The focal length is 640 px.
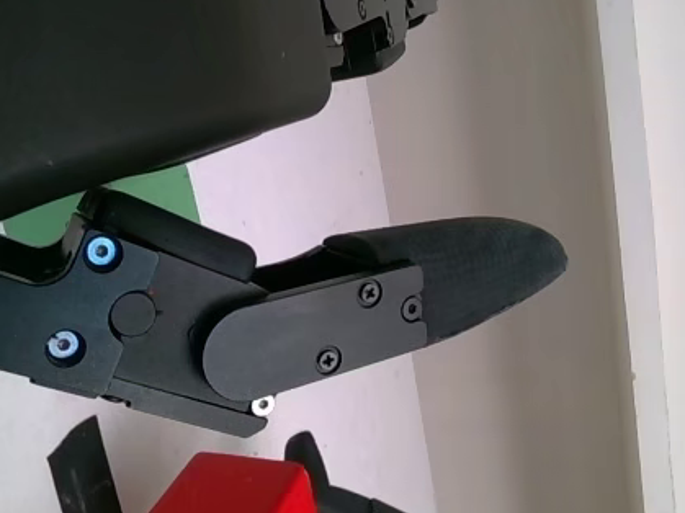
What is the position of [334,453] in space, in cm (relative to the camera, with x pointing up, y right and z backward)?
(-14.8, -0.7, -48.6)

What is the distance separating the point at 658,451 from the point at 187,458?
57.5 centimetres

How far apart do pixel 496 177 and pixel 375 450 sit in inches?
11.80

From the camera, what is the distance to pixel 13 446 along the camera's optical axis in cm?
19.9

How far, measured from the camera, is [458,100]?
65.9 cm

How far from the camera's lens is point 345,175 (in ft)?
1.921

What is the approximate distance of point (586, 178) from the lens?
2.147 ft

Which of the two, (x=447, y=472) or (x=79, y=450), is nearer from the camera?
(x=79, y=450)

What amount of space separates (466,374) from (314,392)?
1.104 ft

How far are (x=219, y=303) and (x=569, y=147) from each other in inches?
24.56

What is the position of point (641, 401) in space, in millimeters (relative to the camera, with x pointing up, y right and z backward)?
(-147, 301, -680)

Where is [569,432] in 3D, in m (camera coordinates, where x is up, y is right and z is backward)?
(-0.196, 0.252, -0.743)

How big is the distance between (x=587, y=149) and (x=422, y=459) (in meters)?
0.393

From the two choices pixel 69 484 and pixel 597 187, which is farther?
pixel 597 187

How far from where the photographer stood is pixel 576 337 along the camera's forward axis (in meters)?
0.708

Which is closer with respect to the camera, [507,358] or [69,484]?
[69,484]

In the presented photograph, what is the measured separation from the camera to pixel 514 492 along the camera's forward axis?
78.5 cm

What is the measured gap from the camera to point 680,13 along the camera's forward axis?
578 mm

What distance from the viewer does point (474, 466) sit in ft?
2.584

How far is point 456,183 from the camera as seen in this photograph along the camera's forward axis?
687 millimetres

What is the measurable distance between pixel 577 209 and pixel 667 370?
0.596 ft
